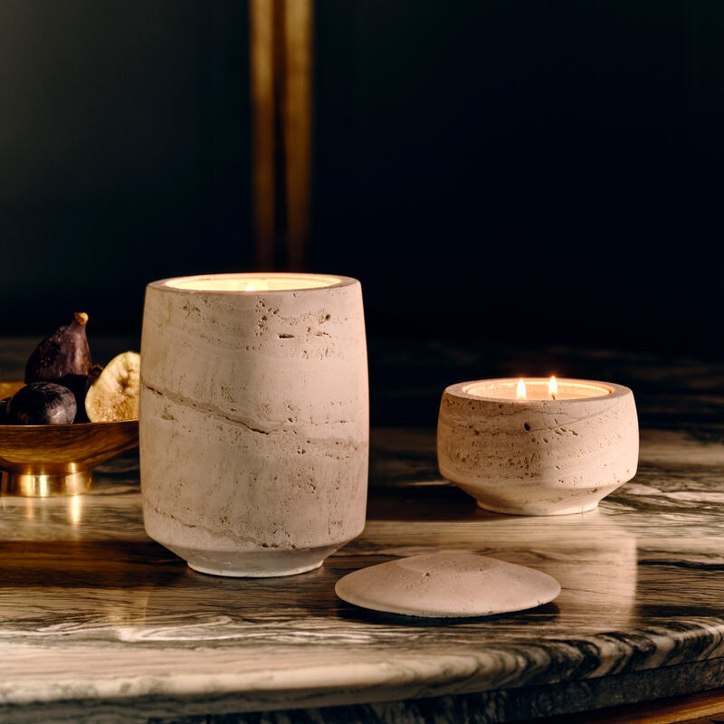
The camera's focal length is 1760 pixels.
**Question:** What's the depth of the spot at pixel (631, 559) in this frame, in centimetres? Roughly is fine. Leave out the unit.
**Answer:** 99

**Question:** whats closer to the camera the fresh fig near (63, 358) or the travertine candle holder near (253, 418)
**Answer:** travertine candle holder

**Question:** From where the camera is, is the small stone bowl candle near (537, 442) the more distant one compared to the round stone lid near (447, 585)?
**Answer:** yep

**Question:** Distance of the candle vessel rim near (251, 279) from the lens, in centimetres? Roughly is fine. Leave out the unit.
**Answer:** 100

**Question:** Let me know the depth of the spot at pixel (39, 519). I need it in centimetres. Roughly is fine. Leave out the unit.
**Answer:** 108

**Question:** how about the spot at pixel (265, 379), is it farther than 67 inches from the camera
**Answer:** nope

